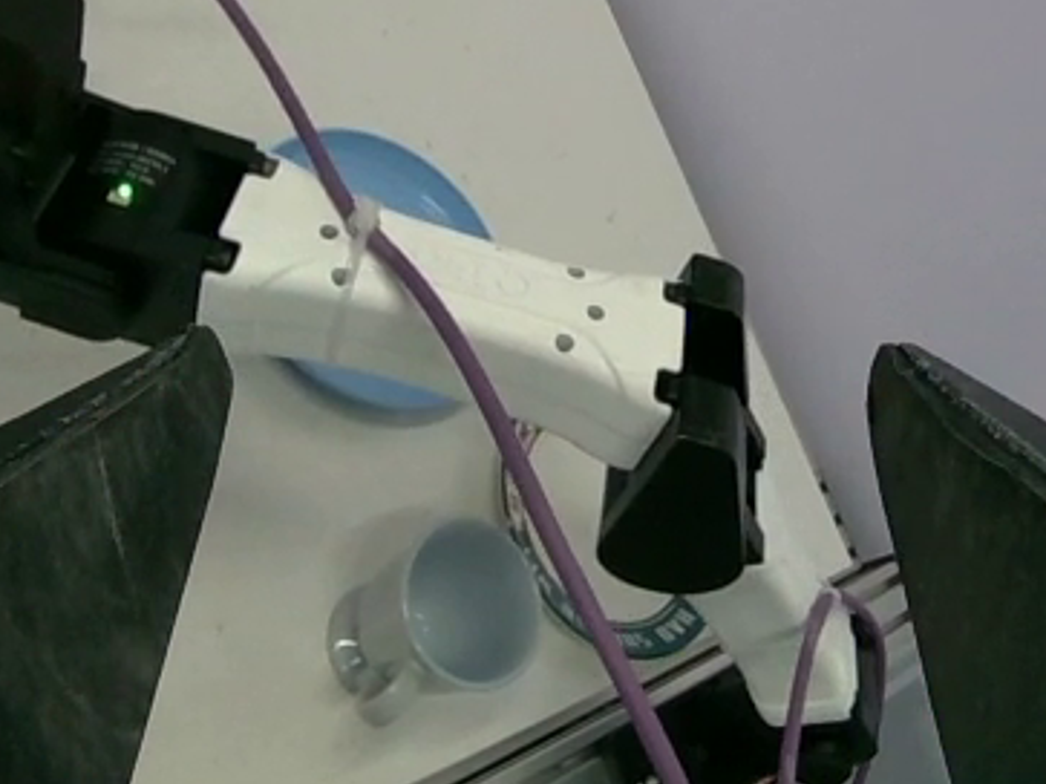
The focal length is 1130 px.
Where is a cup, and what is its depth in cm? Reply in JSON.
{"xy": [450, 621], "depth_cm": 60.5}
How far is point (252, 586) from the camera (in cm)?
59.6
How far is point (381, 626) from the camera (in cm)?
56.5
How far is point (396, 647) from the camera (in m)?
0.55
